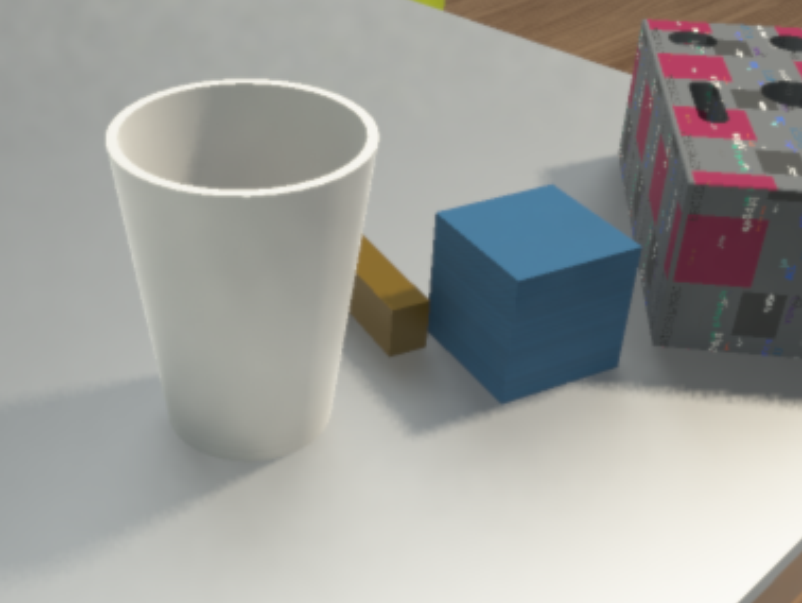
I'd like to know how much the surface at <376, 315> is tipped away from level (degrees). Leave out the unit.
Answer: 89
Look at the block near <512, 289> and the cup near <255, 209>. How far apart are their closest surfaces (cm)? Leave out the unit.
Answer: 4
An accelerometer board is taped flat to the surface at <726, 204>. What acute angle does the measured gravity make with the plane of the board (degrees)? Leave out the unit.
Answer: 0
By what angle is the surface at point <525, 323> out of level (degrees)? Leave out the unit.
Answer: 90
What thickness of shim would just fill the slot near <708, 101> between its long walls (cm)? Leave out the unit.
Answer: 1
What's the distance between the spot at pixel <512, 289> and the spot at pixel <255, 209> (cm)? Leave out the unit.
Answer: 10
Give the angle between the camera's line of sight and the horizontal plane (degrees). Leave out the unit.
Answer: 33
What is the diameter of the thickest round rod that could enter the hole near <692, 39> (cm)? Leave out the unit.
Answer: 2
